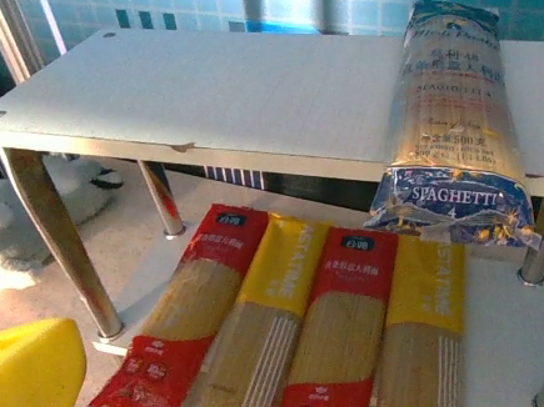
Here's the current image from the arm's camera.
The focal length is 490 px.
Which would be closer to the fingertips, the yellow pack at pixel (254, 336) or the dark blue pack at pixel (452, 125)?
dark blue pack

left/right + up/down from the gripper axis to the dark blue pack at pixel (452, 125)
right 2.9 inches and down 1.2 inches

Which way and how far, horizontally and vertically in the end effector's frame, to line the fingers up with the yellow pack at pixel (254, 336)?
left 2.7 inches and down 12.1 inches

